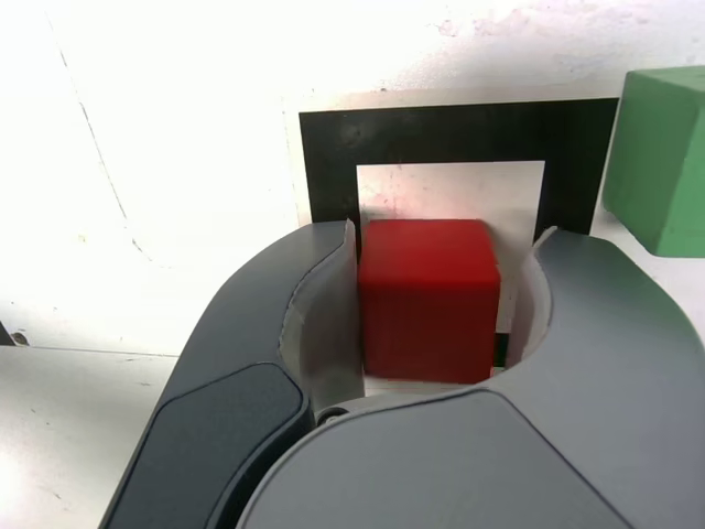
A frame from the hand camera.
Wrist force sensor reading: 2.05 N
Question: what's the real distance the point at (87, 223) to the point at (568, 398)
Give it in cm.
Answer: roughly 18.6 cm

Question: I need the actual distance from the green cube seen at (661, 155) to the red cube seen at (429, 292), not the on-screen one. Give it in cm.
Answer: Around 6.6 cm, point to point.

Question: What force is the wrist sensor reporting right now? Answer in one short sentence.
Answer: The wrist force sensor reads 2.05 N.

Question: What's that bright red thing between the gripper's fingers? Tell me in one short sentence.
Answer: It is a red cube-shaped block.

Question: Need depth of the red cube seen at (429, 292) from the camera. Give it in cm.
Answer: The camera is 11.7 cm from the red cube seen at (429, 292).

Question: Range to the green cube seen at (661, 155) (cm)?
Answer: 10.4 cm or so.

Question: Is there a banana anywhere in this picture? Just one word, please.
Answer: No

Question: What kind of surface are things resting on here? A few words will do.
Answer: A scuffed white surface

